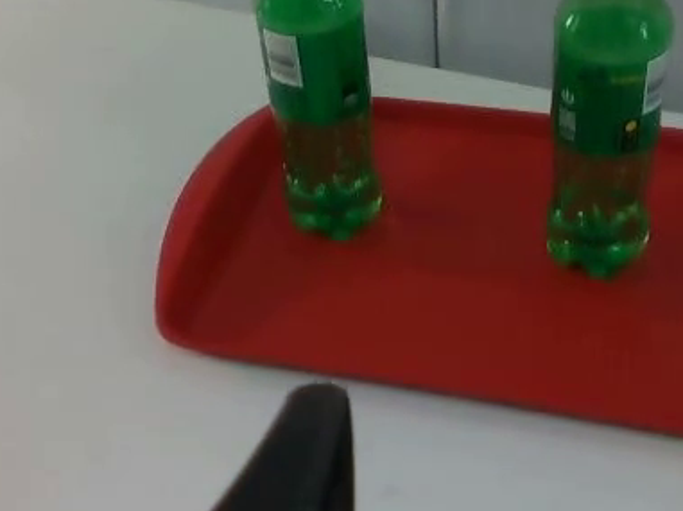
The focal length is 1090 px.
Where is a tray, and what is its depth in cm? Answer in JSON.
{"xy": [445, 300], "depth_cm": 64.3}
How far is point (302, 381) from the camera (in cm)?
60.2
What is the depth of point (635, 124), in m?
0.58
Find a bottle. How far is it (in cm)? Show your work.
Position in the image: (612, 18)
Edge pixels: (555, 73), (664, 76)
Span in the image = sqrt((664 - 555)^2 + (76 - 73)^2) = 109 px
Real span ≈ 5.6 cm
Distance from the camera = focal length * real span / span in the image = 1090 * 5.6 / 109 = 56.0 cm
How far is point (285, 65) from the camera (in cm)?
60.8
